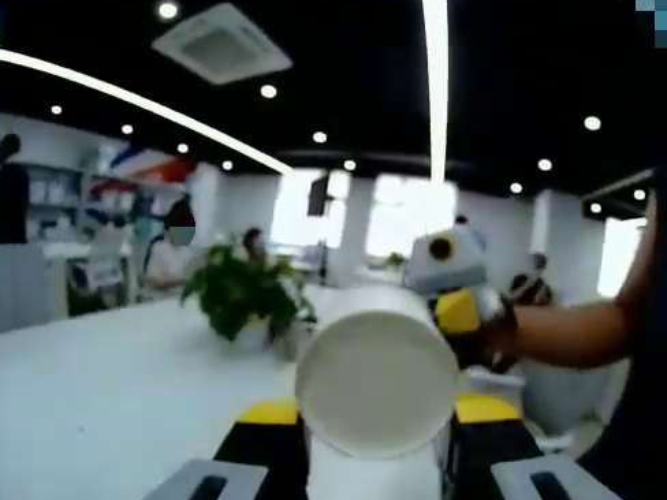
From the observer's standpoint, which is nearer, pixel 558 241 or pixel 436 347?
pixel 436 347

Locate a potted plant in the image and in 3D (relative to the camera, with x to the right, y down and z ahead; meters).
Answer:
(241, 295), at (-0.235, 0.111, 0.706)

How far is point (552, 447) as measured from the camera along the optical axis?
22.23 inches

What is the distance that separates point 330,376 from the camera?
0.087 m

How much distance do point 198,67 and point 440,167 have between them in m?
3.702

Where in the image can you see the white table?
[79, 415]

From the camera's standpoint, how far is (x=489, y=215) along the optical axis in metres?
4.978

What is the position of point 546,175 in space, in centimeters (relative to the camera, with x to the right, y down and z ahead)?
(365.7, -141.0, 401.6)

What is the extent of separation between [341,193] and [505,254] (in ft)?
11.570

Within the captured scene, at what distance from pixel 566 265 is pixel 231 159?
7.268 meters

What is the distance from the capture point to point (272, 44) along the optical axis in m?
1.768

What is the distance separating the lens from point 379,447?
0.081 m

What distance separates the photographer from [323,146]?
17.163ft

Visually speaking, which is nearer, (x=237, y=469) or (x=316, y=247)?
(x=237, y=469)

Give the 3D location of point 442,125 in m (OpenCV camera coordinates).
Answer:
(1.128, -1.376, 2.795)

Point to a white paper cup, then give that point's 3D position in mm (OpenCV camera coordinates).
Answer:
[376,385], at (13, 42, 84)

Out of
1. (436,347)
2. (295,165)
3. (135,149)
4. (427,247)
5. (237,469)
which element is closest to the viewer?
(237,469)

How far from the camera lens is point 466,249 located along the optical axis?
10.06 inches

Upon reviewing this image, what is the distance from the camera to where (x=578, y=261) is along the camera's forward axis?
3704 mm

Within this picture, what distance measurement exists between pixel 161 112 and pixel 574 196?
6617 mm
